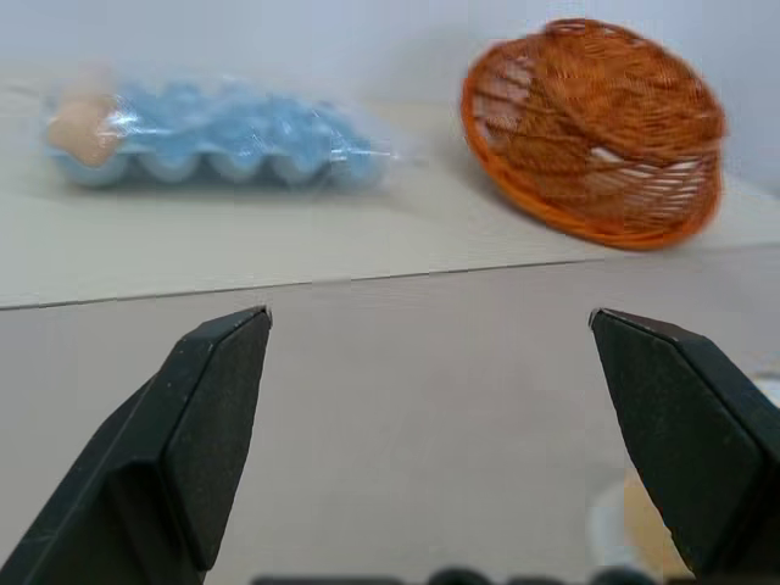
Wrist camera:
will need to grip the basket, how wide is it
I need it in millimeters. Format: JSON Answer: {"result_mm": 249}
From where this photo was taken, how far away is the basket? I need it in millimeters. Format: JSON Answer: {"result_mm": 386}
